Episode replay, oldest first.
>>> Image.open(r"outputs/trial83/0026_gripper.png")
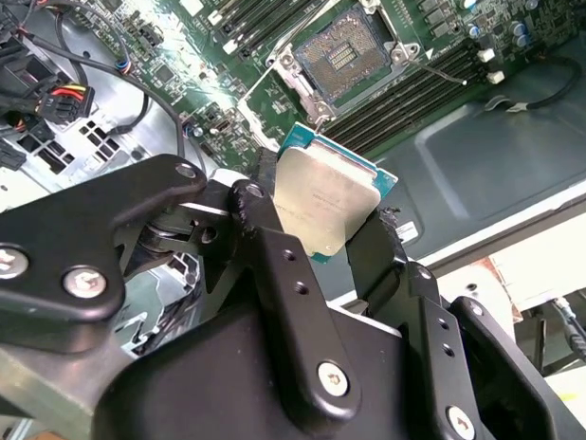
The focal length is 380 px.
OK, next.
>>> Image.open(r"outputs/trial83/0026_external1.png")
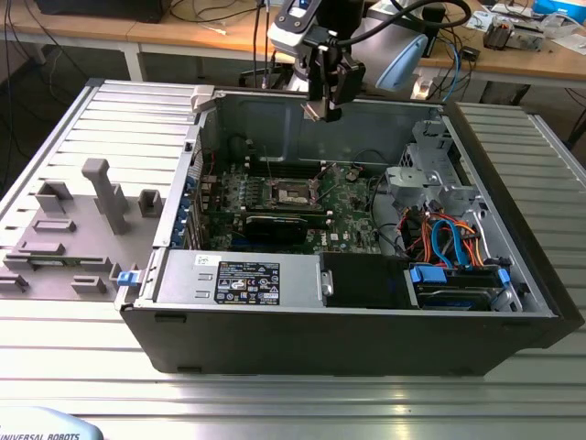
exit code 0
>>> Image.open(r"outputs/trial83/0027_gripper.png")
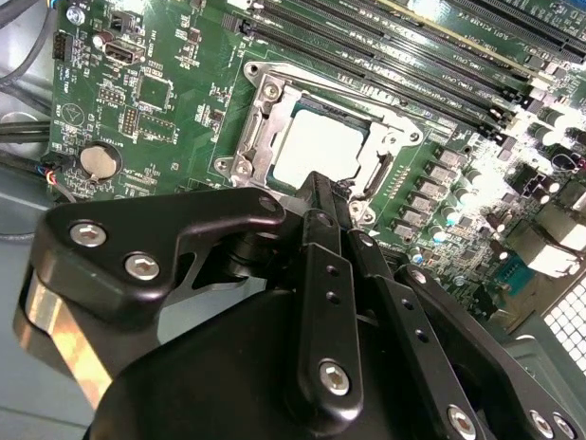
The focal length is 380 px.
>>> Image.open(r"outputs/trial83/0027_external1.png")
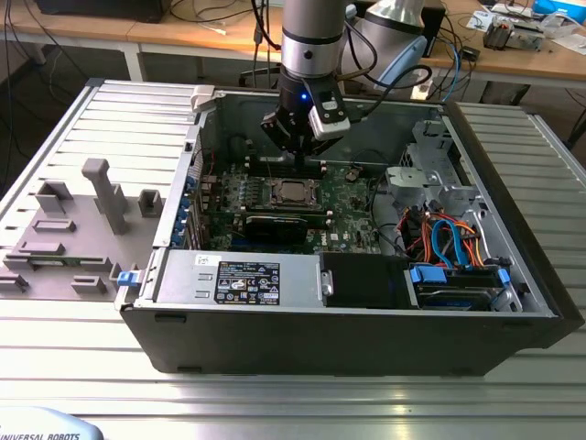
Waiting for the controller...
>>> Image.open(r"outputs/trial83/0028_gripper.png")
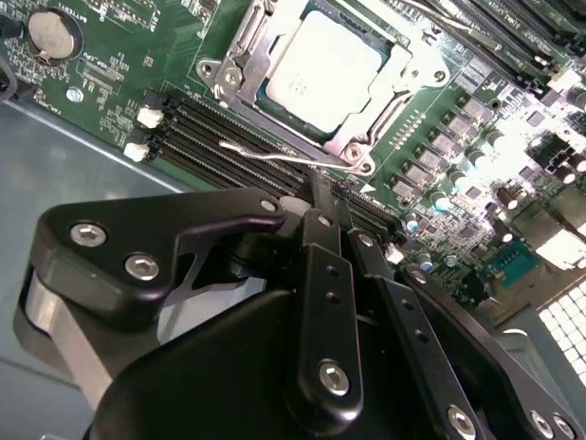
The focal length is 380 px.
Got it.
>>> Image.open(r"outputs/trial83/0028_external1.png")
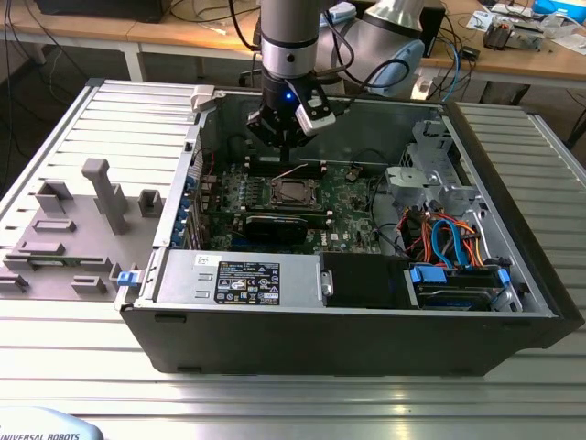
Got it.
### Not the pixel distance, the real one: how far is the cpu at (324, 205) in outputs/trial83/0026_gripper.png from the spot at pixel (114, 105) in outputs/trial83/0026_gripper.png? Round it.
26 cm.

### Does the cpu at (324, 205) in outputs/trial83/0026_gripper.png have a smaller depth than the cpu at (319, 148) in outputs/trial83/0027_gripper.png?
Yes.

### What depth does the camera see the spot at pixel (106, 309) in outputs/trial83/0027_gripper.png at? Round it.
7 cm.

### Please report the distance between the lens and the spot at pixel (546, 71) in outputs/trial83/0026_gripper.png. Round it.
27 cm.

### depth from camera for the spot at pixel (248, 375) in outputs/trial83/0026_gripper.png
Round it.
6 cm.

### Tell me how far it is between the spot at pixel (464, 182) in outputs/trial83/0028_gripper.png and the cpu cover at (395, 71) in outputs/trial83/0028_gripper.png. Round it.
7 cm.

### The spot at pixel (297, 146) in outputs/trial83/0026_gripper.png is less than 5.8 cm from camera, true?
No.

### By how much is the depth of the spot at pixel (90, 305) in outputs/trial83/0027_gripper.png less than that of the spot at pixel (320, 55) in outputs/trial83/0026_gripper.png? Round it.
22 cm.

